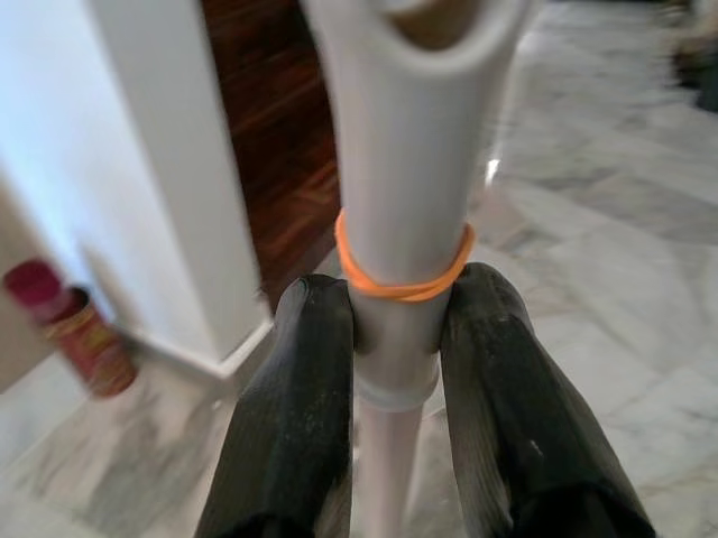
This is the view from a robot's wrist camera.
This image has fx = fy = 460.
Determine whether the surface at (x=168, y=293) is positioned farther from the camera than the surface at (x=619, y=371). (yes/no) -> No
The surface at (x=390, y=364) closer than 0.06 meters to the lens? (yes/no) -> No
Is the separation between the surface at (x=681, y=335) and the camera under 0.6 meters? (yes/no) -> No
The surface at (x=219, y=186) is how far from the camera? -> 0.71 meters
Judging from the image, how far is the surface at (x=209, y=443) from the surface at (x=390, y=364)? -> 0.88 meters
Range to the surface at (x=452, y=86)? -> 0.07 meters
